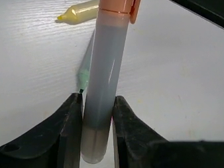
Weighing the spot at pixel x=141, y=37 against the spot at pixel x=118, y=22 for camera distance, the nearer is the spot at pixel x=118, y=22.
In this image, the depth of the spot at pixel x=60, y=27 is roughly 14 inches.
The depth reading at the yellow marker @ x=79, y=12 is 14 inches.
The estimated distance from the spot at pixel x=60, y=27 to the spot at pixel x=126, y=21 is 10 inches.
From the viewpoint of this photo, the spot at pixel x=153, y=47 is 16 inches away.
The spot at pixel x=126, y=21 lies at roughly 5 inches from the camera.
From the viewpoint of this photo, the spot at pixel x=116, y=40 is 5 inches away.
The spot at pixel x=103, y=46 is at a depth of 5 inches.
